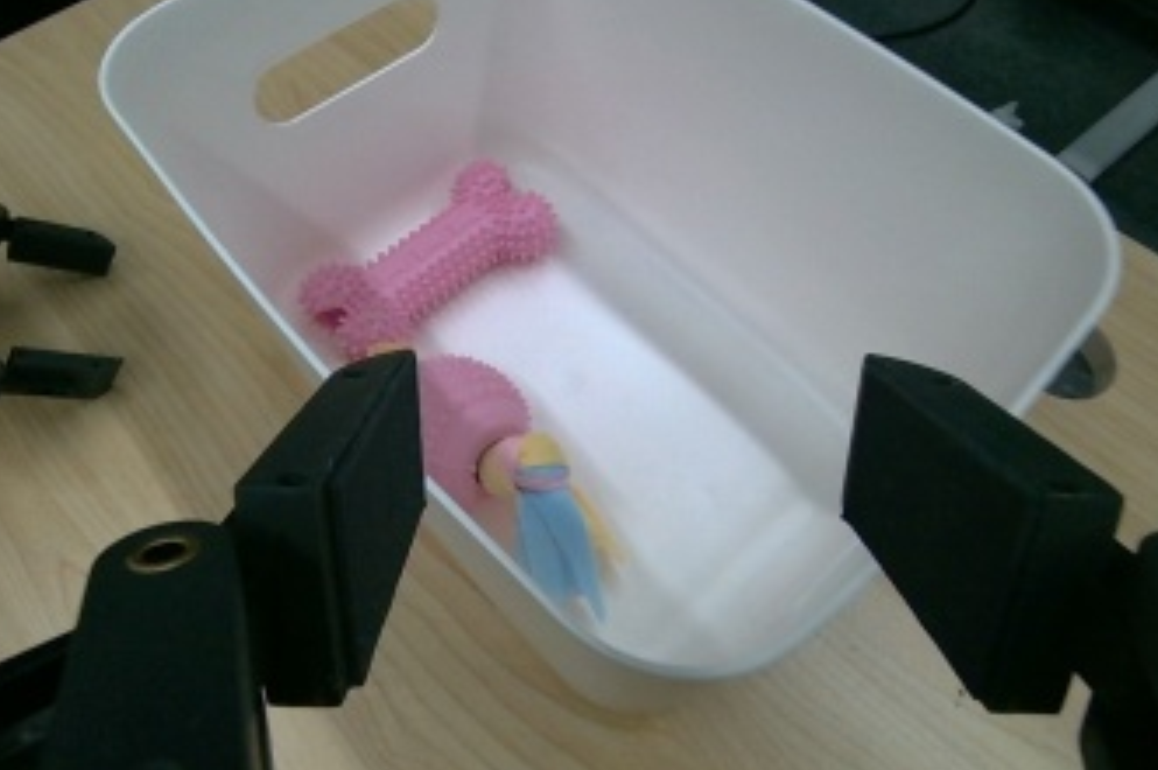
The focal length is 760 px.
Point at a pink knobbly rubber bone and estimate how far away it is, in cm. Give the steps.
Pixel: (369, 302)
Edge pixels: (329, 331), (531, 192)
Size in the image = √((531 − 329)² + (331 − 192)²) = 245 px
Physical size ≈ 10.9 cm
Depth = focal length × physical size ÷ size in the image = 760 × 10.9 ÷ 245 = 33.8 cm
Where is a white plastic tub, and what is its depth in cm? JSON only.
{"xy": [813, 218], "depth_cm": 28.3}
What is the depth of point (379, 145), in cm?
33.1
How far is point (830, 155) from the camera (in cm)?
26.0
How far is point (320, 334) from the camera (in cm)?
32.6
